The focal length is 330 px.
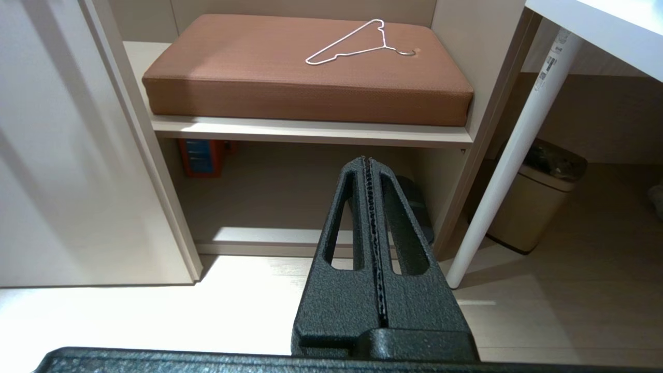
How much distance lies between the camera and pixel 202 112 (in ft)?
2.36

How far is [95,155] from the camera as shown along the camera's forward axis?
0.61m

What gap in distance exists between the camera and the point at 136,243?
77.5cm

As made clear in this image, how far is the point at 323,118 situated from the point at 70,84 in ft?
1.47

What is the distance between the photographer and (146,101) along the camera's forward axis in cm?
73.5

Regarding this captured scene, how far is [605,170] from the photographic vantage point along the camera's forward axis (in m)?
1.30

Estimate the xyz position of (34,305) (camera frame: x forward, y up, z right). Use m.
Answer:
(0.833, -0.292, -0.749)

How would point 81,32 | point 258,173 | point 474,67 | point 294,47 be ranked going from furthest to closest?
1. point 258,173
2. point 294,47
3. point 474,67
4. point 81,32

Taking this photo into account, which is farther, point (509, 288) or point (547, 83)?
point (509, 288)

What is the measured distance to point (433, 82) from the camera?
696 millimetres

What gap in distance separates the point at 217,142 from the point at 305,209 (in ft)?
1.18

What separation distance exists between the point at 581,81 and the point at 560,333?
853mm

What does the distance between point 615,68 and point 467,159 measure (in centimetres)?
83.1

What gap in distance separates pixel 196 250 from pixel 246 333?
0.813 feet

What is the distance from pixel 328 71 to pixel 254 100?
0.550 ft

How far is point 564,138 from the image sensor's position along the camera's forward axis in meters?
1.31

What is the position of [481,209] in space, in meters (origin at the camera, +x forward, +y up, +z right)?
(0.713, -0.042, 0.321)

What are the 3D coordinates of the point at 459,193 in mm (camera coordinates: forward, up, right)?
(791, -10, 302)

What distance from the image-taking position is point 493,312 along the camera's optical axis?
871 millimetres

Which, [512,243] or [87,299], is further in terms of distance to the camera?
[512,243]

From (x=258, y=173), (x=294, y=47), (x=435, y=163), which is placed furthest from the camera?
(x=258, y=173)

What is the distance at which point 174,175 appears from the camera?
1032 mm

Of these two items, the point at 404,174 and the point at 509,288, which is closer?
the point at 509,288
